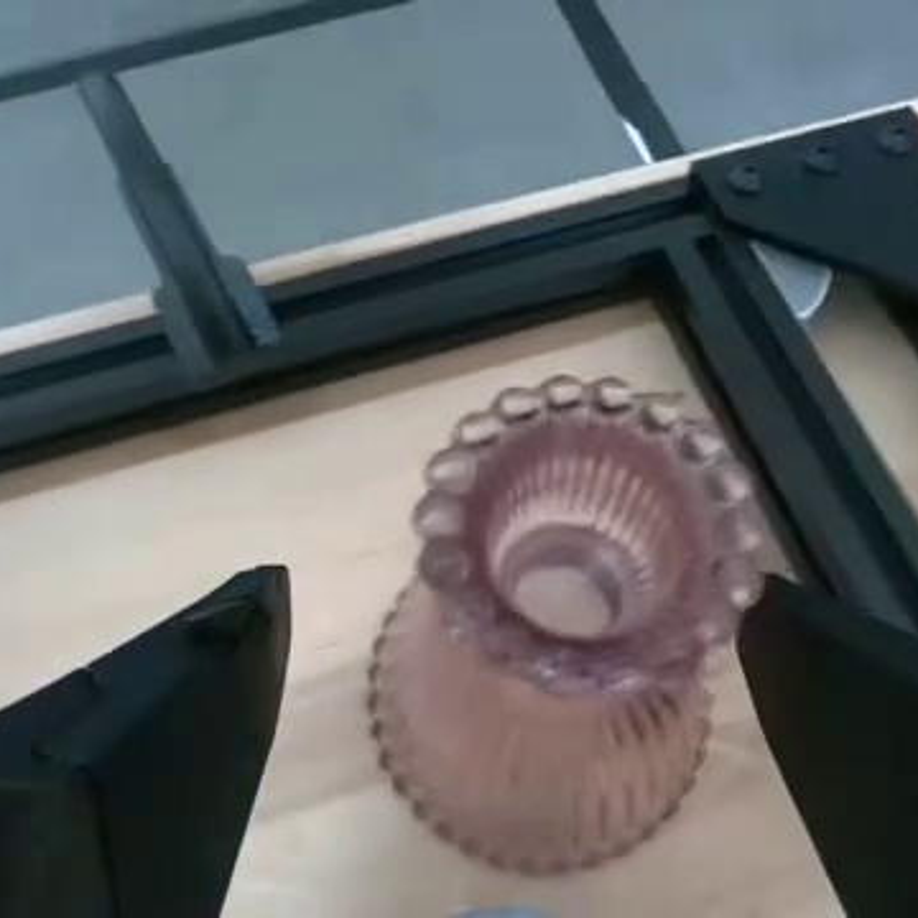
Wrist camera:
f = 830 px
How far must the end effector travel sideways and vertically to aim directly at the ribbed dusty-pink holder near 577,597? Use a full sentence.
Aligning the claw with the ribbed dusty-pink holder near 577,597 in the gripper frame takes 0.7 cm to the right and 0.1 cm up.
